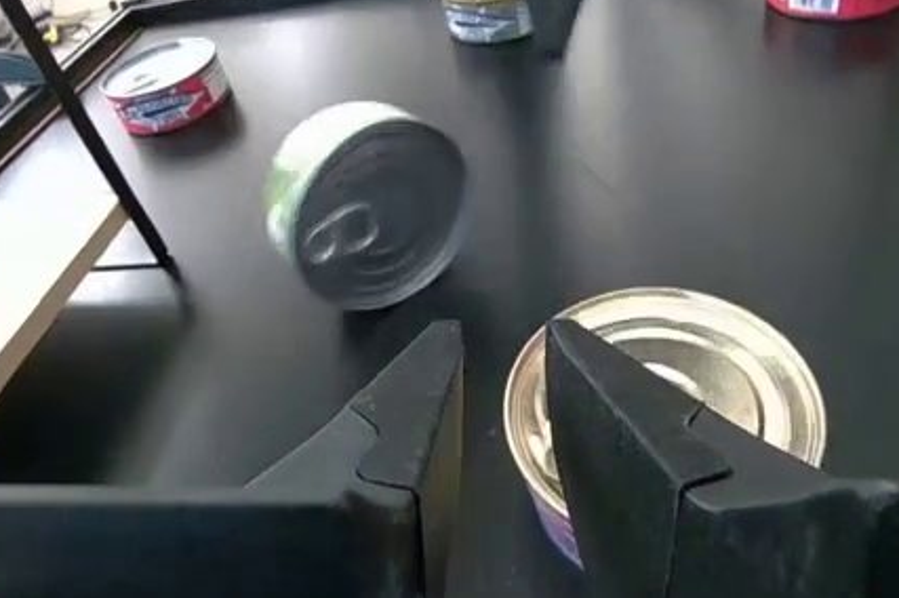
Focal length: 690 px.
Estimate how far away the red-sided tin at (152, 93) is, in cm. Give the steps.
Actual size ~ 7.9 cm
Edge pixels: (115, 112), (217, 61)
Apparent size = sqrt((217 - 115)**2 + (112 - 61)**2) = 114 px
Depth = focal length * actual size / apparent size = 690 * 7.9 / 114 = 47.8 cm
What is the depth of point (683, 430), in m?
0.069
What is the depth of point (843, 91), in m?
0.355
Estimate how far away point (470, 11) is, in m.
0.474
